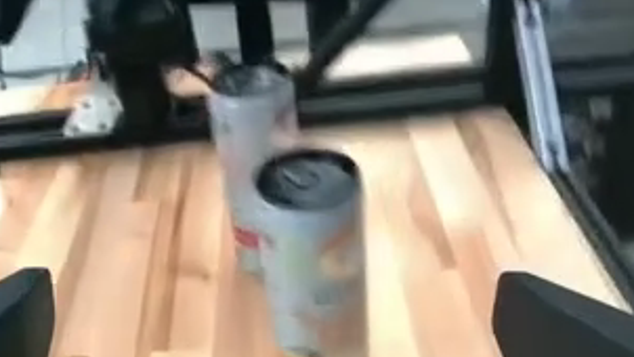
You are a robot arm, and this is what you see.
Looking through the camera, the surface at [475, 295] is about 19.4 inches away.
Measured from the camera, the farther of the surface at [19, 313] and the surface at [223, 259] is the surface at [223, 259].
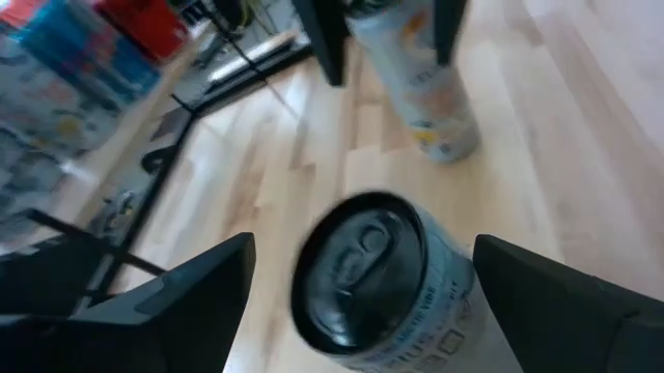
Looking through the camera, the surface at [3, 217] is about 13.5 inches away.
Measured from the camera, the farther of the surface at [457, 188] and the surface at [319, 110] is the surface at [319, 110].
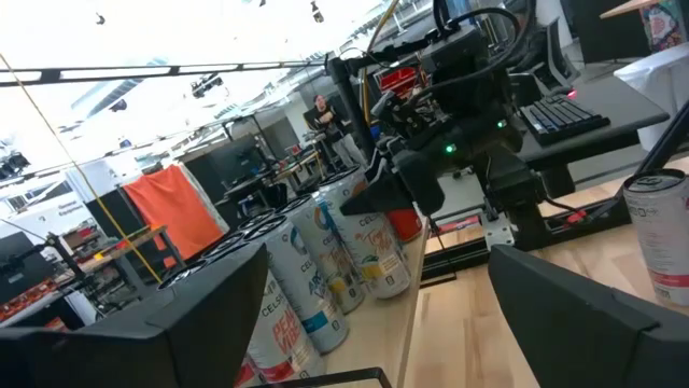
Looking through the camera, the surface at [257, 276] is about 3.9 inches away.
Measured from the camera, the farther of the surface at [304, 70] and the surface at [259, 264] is the surface at [304, 70].
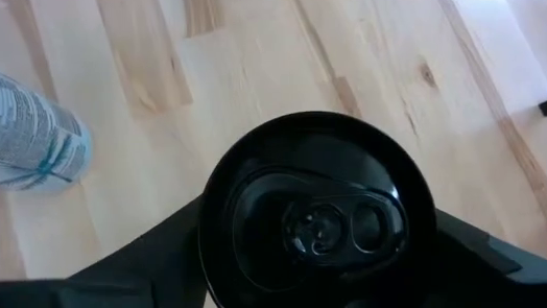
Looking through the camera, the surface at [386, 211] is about 3.0 inches away.
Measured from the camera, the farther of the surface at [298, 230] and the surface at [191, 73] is the surface at [191, 73].
